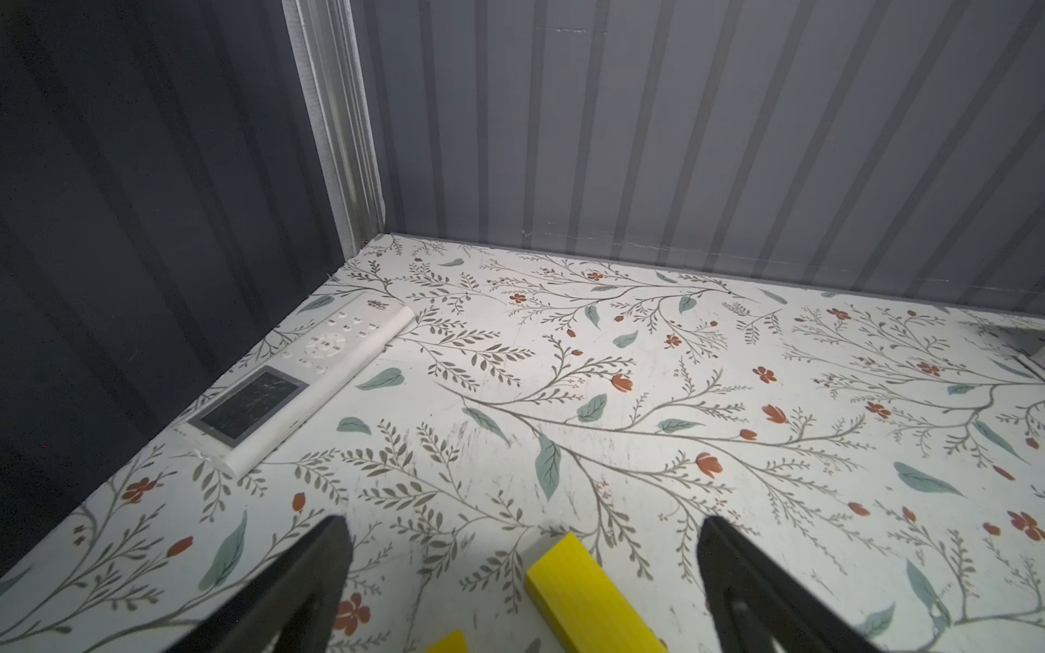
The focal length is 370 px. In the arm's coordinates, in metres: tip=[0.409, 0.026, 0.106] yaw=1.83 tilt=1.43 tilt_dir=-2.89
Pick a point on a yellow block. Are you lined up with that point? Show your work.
Yellow block: pixel (593, 620)
Spot straight below the gripper: below the image
Error right in the image ≈ 0.035 m
Error up in the image ≈ 0.009 m
Image right, in the arm's axes = (cos(yaw), sin(yaw)) = (cos(1.83), sin(1.83)) = (-0.256, 0.967)
Image up, in the arm's axes = (-sin(yaw), cos(yaw)) = (-0.967, -0.256)
Move = error right × image right + error up × image up = 0.035 × (-0.256, 0.967) + 0.009 × (-0.967, -0.256) = (-0.018, 0.032) m
Target = tip + move = (0.409, 0.026) + (-0.018, 0.032) = (0.391, 0.058) m
Length of the move = √((-0.018)² + 0.032²) = 0.037 m
Lined up (within 0.02 m)? 0.037 ≥ 0.02, so no
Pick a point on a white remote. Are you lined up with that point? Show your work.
White remote: pixel (256, 413)
Spot straight below the gripper: below the image
Error right in the image ≈ -0.151 m
Error up in the image ≈ 0.098 m
Image right, in the arm's axes = (cos(yaw), sin(yaw)) = (cos(1.83), sin(1.83)) = (-0.256, 0.967)
Image up, in the arm's axes = (-sin(yaw), cos(yaw)) = (-0.967, -0.256)
Move = error right × image right + error up × image up = -0.151 × (-0.256, 0.967) + 0.098 × (-0.967, -0.256) = (-0.056, -0.171) m
Target = tip + move = (0.409, 0.026) + (-0.056, -0.171) = (0.353, -0.145) m
Length of the move = √((-0.056)² + (-0.171)²) = 0.180 m
Lined up (within 0.02 m)? 0.180 ≥ 0.02, so no
